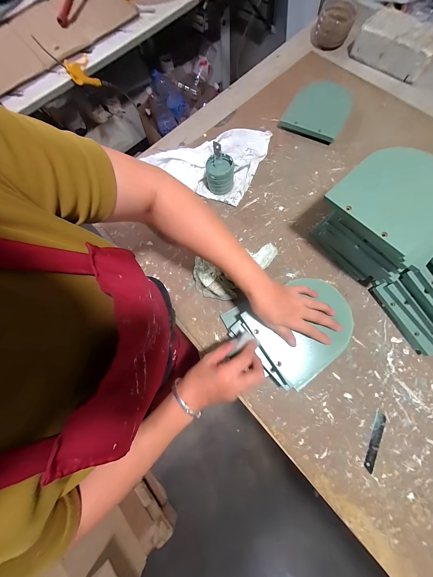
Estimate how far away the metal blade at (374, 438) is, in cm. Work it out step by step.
Edges: (382, 412), (367, 471)
Actual size parallel to the image plane ≈ 10.8 cm
Size in pixels = √((382 − 367)² + (471 − 412)²) = 61 px
Focal length ≈ 200 px
Depth = focal length × actual size ÷ size in pixels = 200 × 10.8 ÷ 61 = 35.4 cm
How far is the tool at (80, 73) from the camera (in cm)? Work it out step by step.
Edges: (82, 55), (101, 86)
Actual size parallel to the image plane ≈ 13.6 cm
Size in pixels = √((101 − 82)² + (86 − 55)²) = 36 px
Depth = focal length × actual size ÷ size in pixels = 200 × 13.6 ÷ 36 = 75.6 cm
